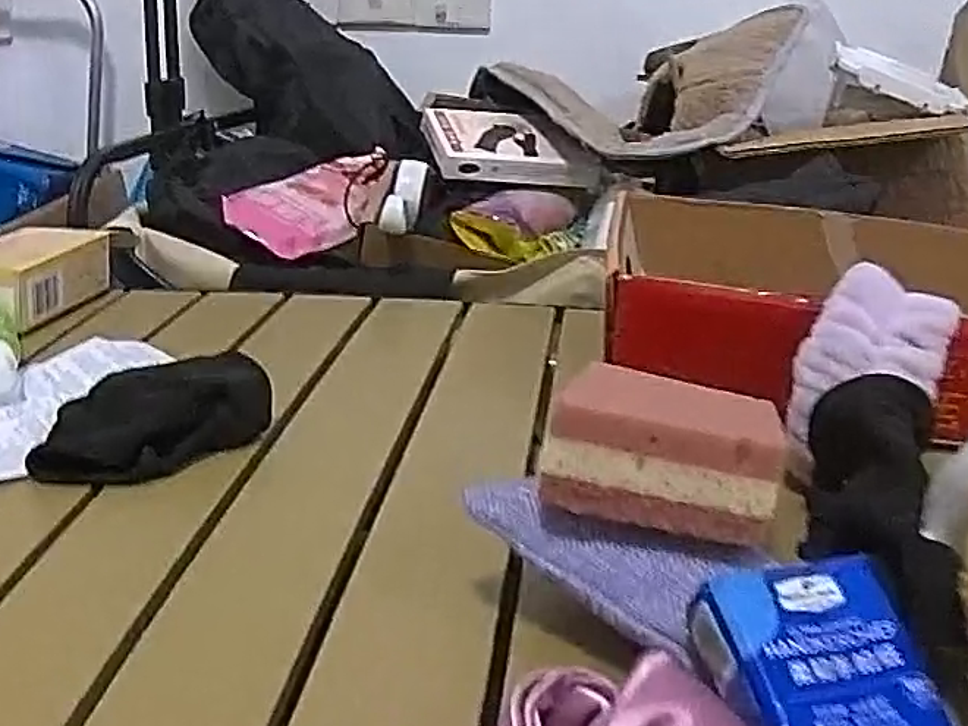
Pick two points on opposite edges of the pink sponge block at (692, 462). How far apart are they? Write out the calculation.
Real span: about 7.0 cm
Edges: (547, 429), (781, 482)
Span in pixels = sqrt((781 - 547)^2 + (482 - 429)^2) = 240 px
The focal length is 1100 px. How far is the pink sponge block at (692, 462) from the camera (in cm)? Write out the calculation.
Distance = focal length * real span / span in pixels = 1100 * 7.0 / 240 = 32.1 cm
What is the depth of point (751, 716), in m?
0.27
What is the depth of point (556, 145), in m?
0.86
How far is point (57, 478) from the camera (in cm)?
43.2
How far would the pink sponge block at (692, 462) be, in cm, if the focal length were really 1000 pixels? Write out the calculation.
Distance = focal length * real span / span in pixels = 1000 * 7.0 / 240 = 29.2 cm
